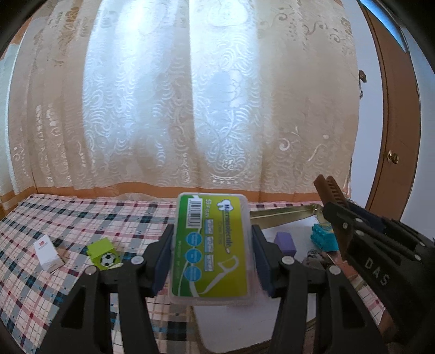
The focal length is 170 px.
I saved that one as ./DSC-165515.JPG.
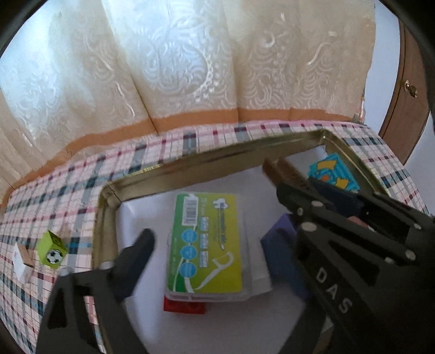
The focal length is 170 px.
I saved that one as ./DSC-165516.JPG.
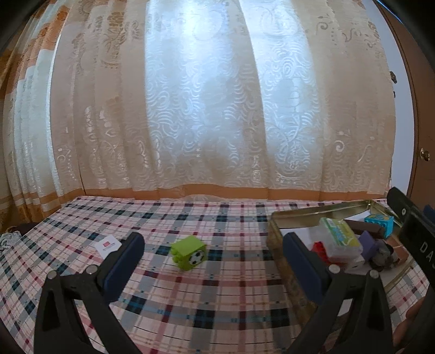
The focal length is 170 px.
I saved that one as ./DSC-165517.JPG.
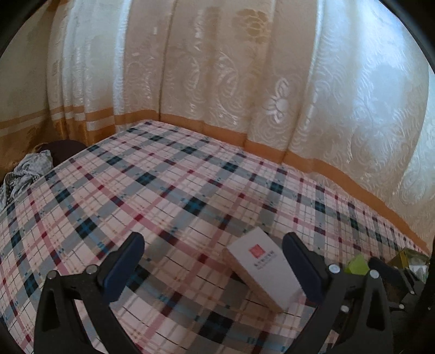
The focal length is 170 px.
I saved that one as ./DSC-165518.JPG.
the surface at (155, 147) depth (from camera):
29cm
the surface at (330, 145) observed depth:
26cm
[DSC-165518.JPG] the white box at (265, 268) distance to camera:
12cm
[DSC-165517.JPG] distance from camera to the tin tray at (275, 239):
22cm
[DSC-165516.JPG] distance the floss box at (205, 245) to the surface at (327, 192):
10cm
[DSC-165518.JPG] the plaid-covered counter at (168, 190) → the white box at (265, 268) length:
15cm
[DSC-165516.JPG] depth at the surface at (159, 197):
18cm
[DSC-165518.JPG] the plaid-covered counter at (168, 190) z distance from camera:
21cm
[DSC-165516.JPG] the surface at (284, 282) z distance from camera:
12cm
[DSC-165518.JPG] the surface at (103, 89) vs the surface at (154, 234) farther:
the surface at (103, 89)
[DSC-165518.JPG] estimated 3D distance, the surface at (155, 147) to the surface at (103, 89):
33cm
